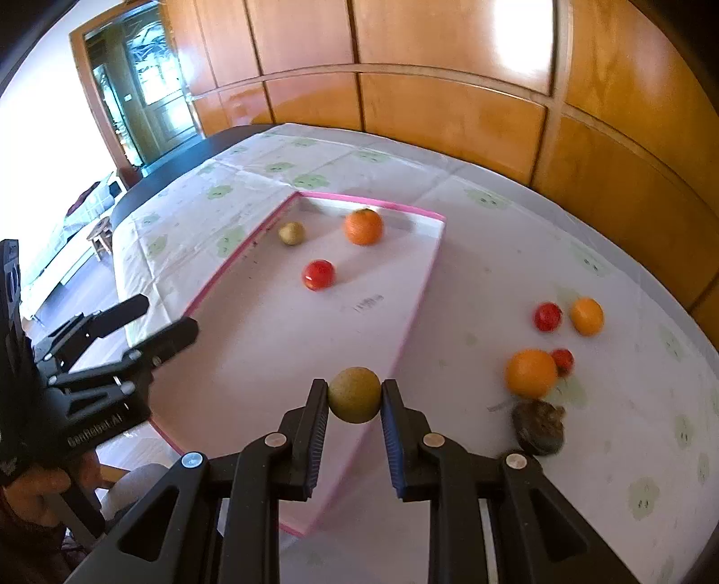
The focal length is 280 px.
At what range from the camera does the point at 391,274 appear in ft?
0.842

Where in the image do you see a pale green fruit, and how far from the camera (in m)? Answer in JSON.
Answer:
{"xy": [291, 234], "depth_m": 0.277}

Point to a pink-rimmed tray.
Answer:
(427, 264)

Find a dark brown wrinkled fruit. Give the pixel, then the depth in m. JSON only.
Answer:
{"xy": [539, 427], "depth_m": 0.145}

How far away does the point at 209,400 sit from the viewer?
201 mm

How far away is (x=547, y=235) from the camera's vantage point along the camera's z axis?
28.0 cm

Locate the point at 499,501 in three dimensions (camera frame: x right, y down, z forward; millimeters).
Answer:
(43, 56, 60)

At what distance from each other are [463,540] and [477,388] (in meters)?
0.168

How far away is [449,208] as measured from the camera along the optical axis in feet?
1.035

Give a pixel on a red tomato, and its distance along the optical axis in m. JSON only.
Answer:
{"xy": [319, 274], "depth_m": 0.238}

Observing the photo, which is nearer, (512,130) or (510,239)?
(510,239)

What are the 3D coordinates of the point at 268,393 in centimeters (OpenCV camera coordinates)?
(-6.7, 6.2, 20.2)

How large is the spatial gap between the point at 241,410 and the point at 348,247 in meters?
0.189

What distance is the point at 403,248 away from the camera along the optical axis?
10.79 inches

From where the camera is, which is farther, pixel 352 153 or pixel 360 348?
pixel 352 153

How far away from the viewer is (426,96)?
36.3cm

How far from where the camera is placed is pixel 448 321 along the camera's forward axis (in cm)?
22.8

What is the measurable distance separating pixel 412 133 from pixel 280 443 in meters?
0.554

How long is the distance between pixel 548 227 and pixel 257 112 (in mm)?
901

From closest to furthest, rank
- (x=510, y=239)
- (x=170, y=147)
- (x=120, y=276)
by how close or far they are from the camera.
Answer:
(x=510, y=239) < (x=120, y=276) < (x=170, y=147)

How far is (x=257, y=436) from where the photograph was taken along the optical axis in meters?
0.183

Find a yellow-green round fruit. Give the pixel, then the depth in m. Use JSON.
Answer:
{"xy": [354, 394], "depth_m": 0.112}
